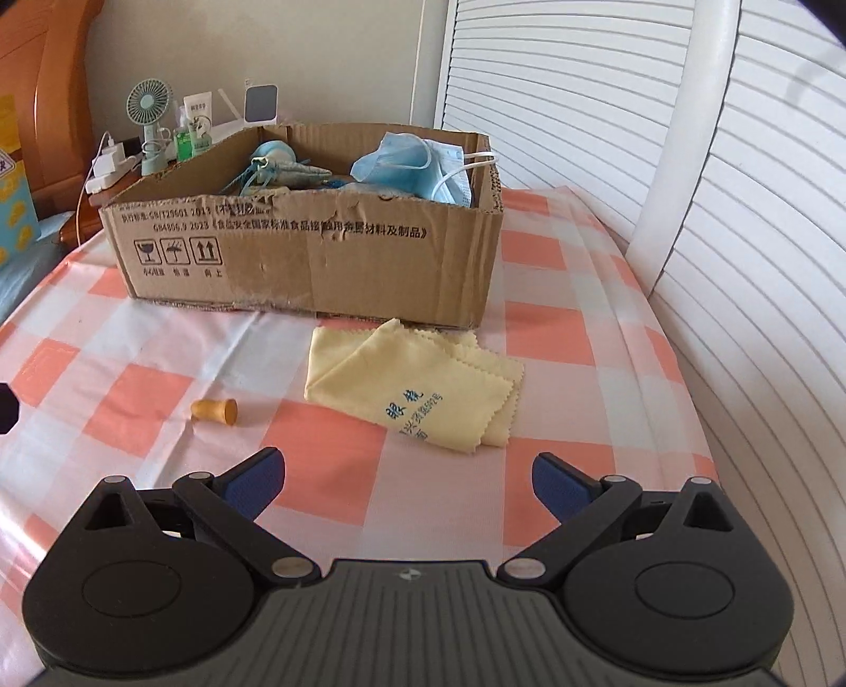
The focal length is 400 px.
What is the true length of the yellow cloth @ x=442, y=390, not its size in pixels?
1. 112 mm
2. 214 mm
1
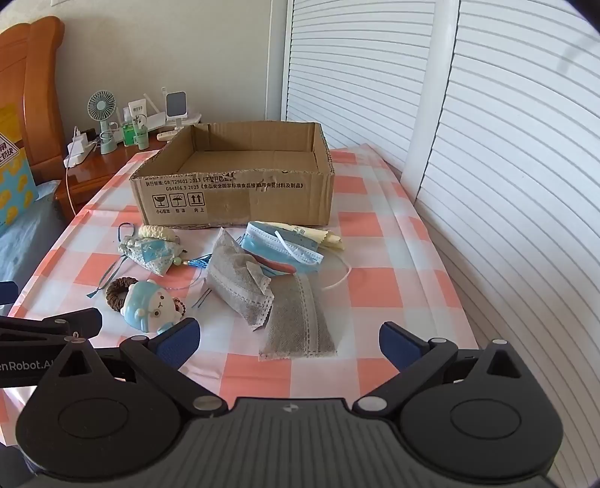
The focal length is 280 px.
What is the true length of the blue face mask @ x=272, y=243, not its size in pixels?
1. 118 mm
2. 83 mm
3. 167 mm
2
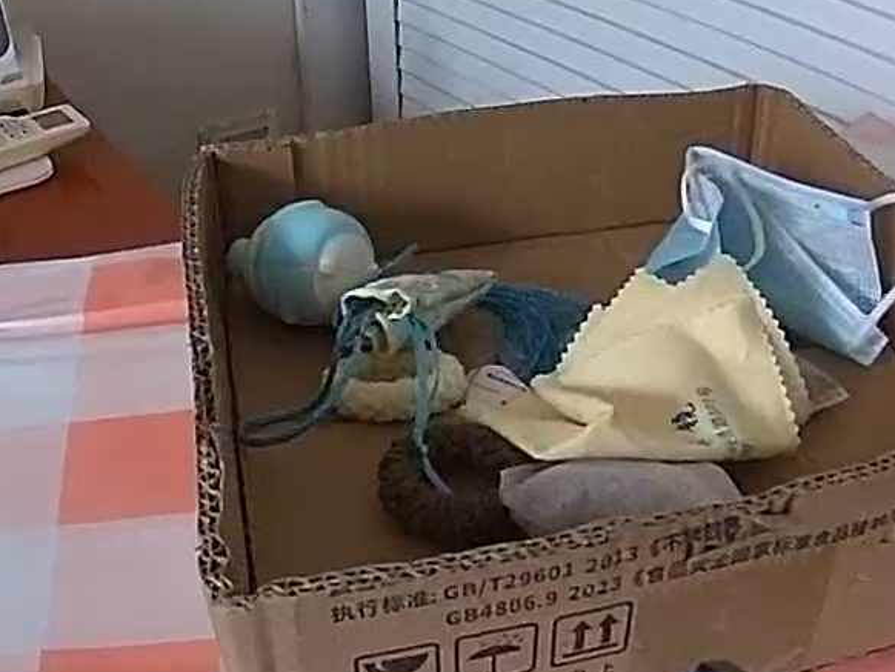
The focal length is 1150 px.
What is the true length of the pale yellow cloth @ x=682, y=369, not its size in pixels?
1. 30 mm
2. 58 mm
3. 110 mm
3
